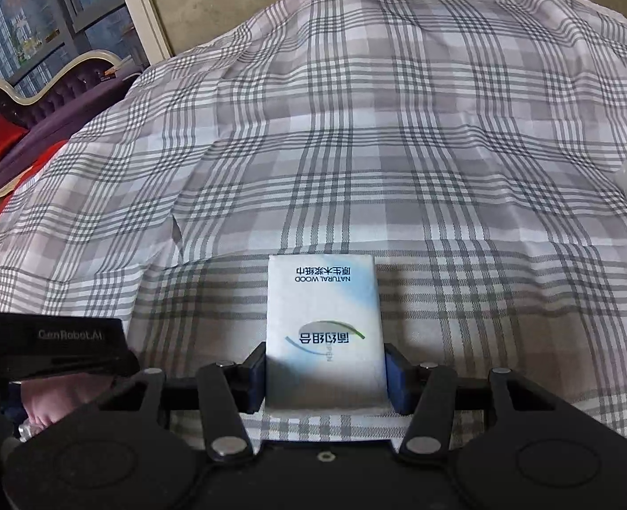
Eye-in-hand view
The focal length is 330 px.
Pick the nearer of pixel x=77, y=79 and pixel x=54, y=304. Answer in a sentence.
Measured from the camera, the closer of pixel x=77, y=79 and pixel x=54, y=304 is pixel x=54, y=304.

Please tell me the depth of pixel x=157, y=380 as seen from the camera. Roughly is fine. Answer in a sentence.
Along the camera's viewing axis, pixel x=157, y=380 is 3 inches out.

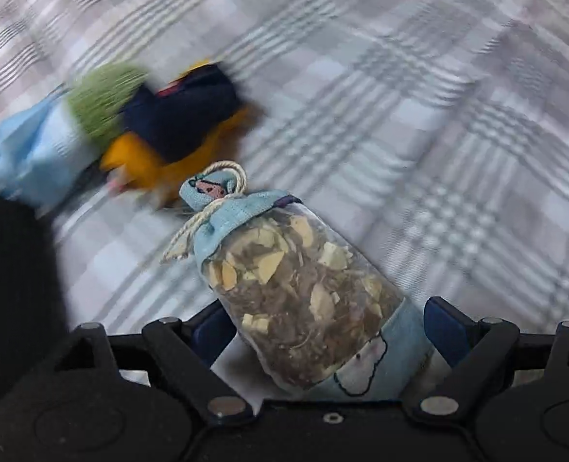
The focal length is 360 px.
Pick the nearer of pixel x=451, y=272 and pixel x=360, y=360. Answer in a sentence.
Measured from the camera, the closer of pixel x=451, y=272 and pixel x=360, y=360 is pixel x=360, y=360.

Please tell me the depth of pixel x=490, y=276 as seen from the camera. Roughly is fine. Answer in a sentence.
Along the camera's viewing axis, pixel x=490, y=276 is 7 inches out.

